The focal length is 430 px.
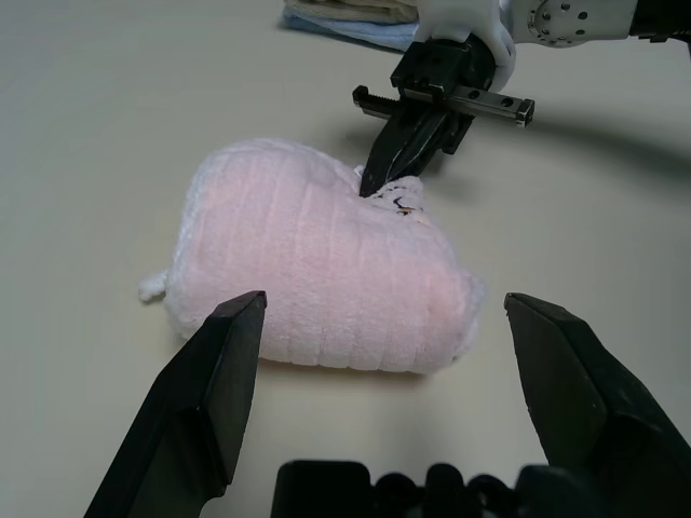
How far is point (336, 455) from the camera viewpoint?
0.608 feet

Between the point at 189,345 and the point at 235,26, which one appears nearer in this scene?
the point at 189,345

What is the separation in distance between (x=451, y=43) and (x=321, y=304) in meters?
0.200

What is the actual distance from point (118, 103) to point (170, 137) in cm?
8.4

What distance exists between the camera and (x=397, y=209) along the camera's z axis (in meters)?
0.229

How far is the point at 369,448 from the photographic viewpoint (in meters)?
0.188

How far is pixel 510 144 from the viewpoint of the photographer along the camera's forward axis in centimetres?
35.3

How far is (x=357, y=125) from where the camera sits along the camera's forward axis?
1.194 ft

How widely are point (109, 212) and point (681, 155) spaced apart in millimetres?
443

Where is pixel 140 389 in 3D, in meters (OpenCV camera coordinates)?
(-0.097, 0.059, 0.202)

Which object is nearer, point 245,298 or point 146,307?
point 245,298

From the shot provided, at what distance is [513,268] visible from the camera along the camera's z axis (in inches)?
10.29

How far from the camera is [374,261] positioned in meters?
0.183

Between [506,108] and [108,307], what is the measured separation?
0.811ft

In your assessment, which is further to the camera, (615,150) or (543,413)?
(615,150)

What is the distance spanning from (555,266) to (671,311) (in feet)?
0.215

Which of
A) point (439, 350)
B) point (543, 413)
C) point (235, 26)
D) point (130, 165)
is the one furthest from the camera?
point (235, 26)

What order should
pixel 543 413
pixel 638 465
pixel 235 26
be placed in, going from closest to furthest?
pixel 638 465
pixel 543 413
pixel 235 26

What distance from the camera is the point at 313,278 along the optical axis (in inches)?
7.03

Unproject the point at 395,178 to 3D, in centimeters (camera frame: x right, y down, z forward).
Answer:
(3.0, -5.1, 25.6)

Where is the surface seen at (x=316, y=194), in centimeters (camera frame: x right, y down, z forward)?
(-1.3, -3.3, 20.1)

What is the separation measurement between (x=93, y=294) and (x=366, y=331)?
16.1 centimetres

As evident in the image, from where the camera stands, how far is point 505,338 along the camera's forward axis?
22.8 cm
